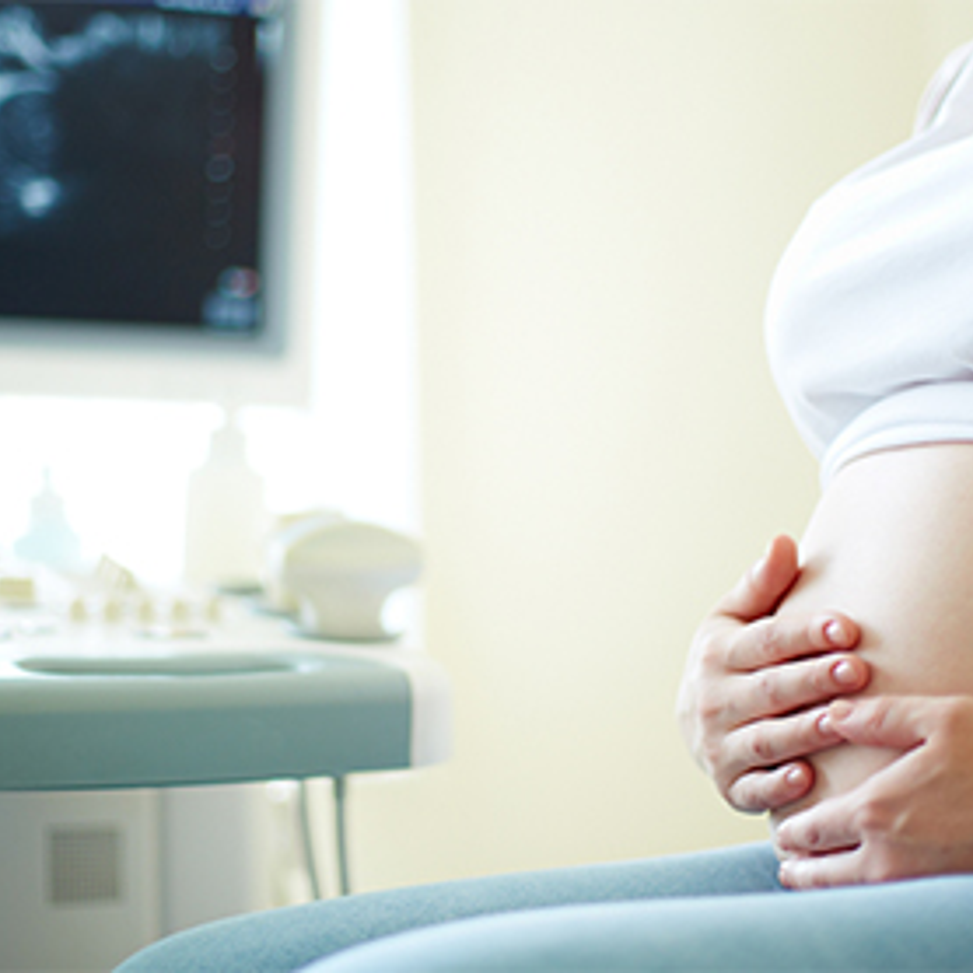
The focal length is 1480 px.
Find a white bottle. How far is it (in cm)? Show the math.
Location: (225, 516)
Endpoints: (225, 414), (225, 586)
Span in the image = 586 - 414 = 172 px
Actual span ~ 14.5 cm
Distance = focal length * actual span / span in the image = 1480 * 14.5 / 172 = 124.8 cm
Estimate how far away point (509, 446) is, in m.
1.740
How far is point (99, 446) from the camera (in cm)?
158.3
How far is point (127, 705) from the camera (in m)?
0.757
